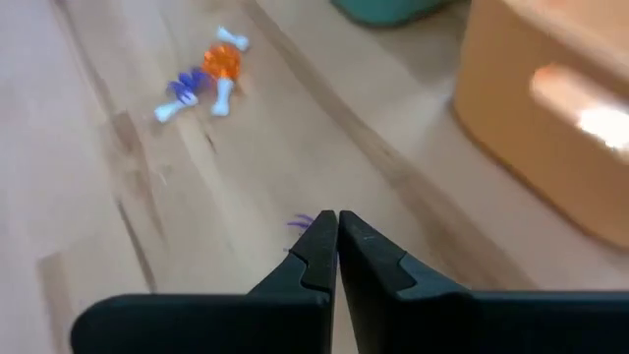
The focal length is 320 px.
Taking depth into account, what's the distance between the point at (606, 213) and the point at (24, 92)?
A: 31 cm B: 16 cm
A

From this vantage point, how far off is the point at (554, 235)?
A: 91 cm B: 26 cm C: 14 cm D: 49 cm
C

The point at (240, 278) — depth?
A: 118 cm B: 14 cm C: 58 cm D: 29 cm
B

What's the camera's distance to the point at (24, 92)?
A: 29 cm B: 20 cm
B

